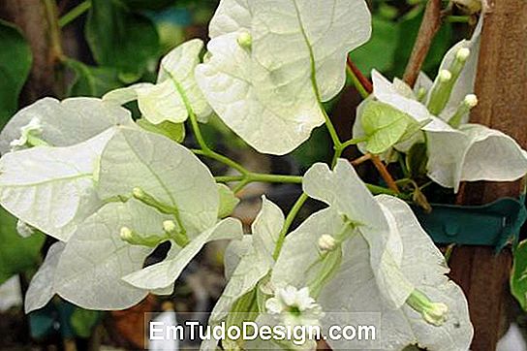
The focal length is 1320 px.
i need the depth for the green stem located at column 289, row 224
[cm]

36.6 cm

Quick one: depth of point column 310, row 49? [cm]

35.9 cm

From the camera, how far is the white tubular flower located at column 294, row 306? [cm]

33.3 cm

